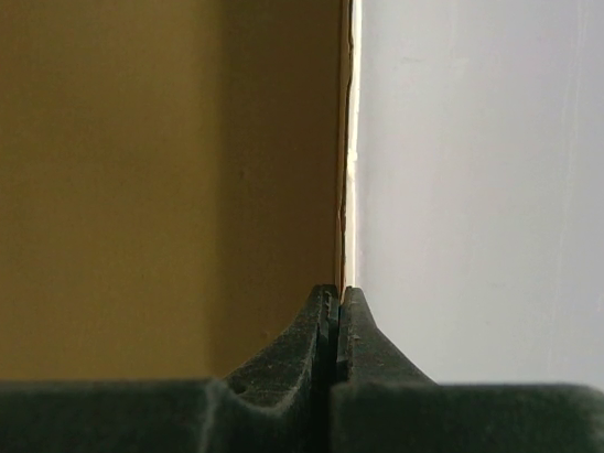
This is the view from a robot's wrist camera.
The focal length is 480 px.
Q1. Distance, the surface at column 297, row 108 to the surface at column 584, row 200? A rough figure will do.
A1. 0.38 metres.

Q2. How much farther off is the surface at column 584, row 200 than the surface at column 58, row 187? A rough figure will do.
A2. 0.21 metres.

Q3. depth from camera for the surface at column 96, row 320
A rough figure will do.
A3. 0.23 metres.

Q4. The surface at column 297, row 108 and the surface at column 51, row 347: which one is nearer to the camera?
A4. The surface at column 297, row 108.

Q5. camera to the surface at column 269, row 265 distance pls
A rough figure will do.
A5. 0.21 metres.

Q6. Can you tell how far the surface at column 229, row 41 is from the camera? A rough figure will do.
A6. 0.20 metres.

